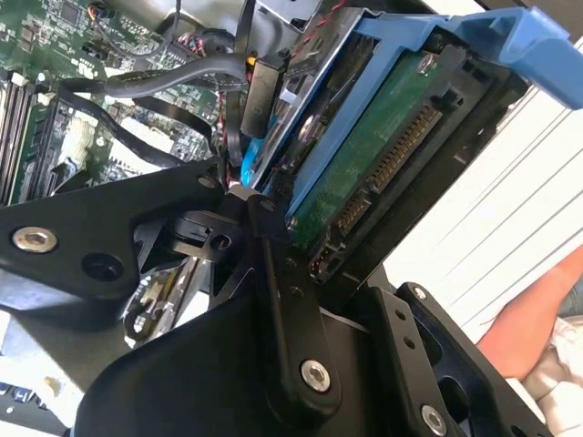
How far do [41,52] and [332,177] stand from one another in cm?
28.9

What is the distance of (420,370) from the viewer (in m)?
0.079

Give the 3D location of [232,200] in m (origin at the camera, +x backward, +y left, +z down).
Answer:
(-0.113, 0.018, -0.005)

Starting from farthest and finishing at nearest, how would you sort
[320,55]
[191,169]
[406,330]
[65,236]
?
[320,55]
[191,169]
[406,330]
[65,236]

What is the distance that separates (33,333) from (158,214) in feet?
0.121

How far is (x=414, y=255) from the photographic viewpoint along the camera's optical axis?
40.5 centimetres

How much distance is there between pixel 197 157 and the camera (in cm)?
32.4

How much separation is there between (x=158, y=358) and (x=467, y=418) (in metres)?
0.078

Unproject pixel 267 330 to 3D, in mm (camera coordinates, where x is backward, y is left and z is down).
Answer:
(-72, 5, 22)

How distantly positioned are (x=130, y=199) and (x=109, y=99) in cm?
25.1

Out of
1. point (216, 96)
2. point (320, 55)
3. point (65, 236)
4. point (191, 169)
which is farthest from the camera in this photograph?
point (216, 96)

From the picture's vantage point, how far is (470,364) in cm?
9.5

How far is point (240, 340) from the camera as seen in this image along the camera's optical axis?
0.072 m

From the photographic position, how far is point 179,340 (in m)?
0.065

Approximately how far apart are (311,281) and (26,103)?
308 mm

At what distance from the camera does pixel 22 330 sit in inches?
2.38

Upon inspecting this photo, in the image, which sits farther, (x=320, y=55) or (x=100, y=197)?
(x=320, y=55)

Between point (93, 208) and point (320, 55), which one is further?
point (320, 55)

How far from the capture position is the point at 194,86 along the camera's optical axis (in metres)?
0.290

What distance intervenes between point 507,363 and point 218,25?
688 mm

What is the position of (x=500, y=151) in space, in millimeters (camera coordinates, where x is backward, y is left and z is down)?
(-343, -202, -64)

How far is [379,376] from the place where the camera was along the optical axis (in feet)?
0.263
